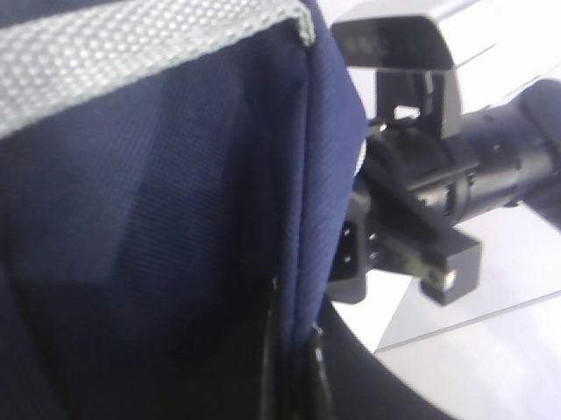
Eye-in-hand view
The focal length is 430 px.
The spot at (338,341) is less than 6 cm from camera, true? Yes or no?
no
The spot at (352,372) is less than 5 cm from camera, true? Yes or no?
no
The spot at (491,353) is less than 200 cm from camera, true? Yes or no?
yes
